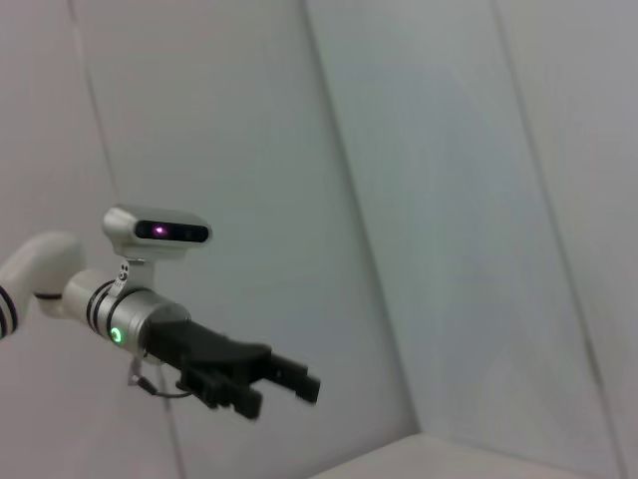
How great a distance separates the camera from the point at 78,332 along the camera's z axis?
2.798ft

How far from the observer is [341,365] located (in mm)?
984

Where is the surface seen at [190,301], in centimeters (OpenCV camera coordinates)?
(-20.5, 9.2, 91.9)

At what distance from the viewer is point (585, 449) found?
0.670 meters

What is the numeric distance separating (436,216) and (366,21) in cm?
29.5

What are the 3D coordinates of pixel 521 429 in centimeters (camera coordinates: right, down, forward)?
(24.5, 23.6, 76.2)

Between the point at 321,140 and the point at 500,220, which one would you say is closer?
the point at 500,220

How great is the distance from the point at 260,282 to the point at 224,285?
57mm

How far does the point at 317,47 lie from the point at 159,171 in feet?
1.118

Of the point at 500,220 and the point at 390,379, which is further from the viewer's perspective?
the point at 390,379

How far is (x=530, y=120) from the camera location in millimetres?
637

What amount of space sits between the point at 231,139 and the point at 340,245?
0.815ft

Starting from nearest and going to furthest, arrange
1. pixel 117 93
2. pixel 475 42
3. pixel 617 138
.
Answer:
1. pixel 617 138
2. pixel 475 42
3. pixel 117 93

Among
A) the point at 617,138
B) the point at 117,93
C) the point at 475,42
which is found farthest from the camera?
the point at 117,93

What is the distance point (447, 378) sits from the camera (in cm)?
89.2

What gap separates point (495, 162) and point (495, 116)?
5.2 centimetres

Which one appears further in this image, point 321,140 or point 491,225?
point 321,140

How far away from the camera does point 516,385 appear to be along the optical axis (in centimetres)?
75.1

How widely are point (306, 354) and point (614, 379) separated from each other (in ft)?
1.570

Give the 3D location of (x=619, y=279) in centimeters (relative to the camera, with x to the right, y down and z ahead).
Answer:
(27.9, 3.7, 58.0)

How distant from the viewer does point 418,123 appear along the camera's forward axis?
815 millimetres

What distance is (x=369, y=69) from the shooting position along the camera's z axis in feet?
2.924

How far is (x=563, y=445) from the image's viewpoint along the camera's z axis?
0.700 meters
